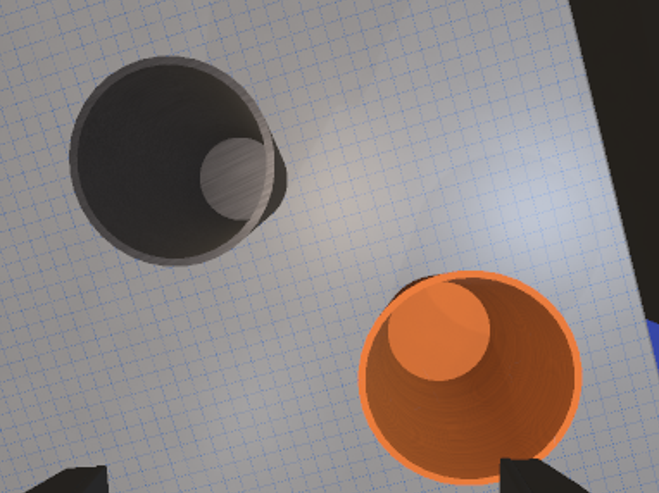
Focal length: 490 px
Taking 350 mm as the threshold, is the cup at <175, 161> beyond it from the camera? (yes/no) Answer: no
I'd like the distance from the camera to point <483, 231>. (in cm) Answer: 27.5
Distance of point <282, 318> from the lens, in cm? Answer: 28.7
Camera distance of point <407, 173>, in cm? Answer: 27.5
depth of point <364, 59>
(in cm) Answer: 27.2
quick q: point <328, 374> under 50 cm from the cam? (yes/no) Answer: yes
